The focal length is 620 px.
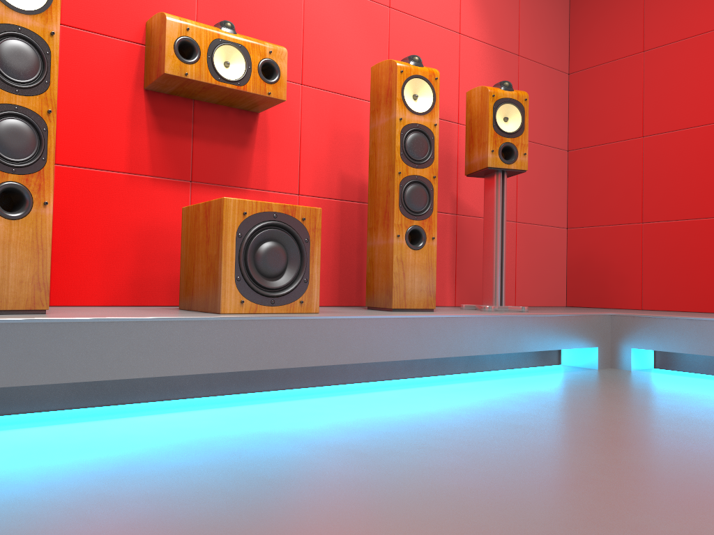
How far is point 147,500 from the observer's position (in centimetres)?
97

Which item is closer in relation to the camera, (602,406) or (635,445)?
(635,445)

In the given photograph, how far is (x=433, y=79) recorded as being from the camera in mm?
2529

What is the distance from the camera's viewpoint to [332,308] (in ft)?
8.51

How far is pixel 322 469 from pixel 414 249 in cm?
142

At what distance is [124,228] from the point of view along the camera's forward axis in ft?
7.59

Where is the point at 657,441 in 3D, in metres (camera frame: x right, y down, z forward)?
(0.70, 0.40, 1.43)

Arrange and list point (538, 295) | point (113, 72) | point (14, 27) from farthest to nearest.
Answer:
1. point (538, 295)
2. point (113, 72)
3. point (14, 27)

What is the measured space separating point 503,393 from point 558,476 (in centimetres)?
91

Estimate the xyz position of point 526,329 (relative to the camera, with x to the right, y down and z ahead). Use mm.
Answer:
(678, 249, 2470)

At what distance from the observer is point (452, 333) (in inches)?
87.5

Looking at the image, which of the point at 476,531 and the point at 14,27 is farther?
the point at 14,27

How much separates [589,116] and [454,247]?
4.41 feet

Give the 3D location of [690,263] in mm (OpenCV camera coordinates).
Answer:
(1797, -21, 3331)

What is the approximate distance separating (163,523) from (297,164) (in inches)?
81.2

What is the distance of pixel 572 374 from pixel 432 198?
3.08ft

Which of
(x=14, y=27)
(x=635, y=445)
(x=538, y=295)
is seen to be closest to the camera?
(x=635, y=445)

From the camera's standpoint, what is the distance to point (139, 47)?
2.35m

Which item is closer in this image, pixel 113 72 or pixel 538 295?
pixel 113 72

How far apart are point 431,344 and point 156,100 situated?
4.60 ft

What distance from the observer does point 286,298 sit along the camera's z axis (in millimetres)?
2017

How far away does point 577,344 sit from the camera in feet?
8.77

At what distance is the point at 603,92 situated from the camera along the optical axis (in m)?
3.79
